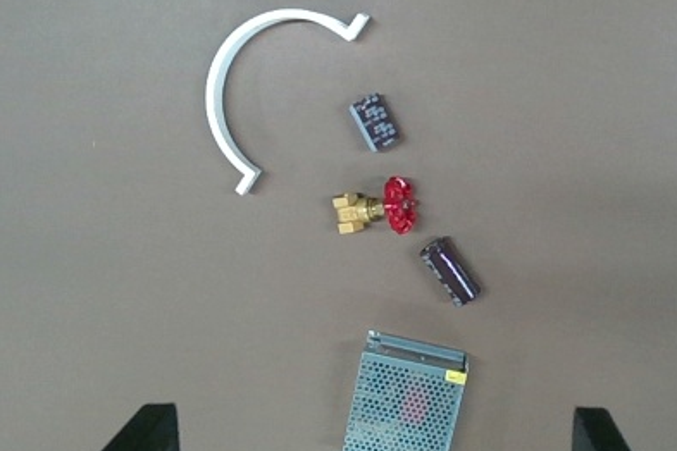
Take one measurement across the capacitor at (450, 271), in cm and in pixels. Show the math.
Actual size ~ 6.5 cm
Edges: (432, 242), (469, 302)
Apparent size = sqrt((469 - 432)**2 + (302 - 242)**2) = 70 px
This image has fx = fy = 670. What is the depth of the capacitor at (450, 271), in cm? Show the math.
Depth = focal length * actual size / apparent size = 670 * 6.5 / 70 = 62.2 cm
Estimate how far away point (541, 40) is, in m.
0.60
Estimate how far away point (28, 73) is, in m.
0.63
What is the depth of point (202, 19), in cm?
61.5
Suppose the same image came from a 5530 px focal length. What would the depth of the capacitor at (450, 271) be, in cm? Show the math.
Depth = focal length * actual size / apparent size = 5530 * 6.5 / 70 = 513.5 cm
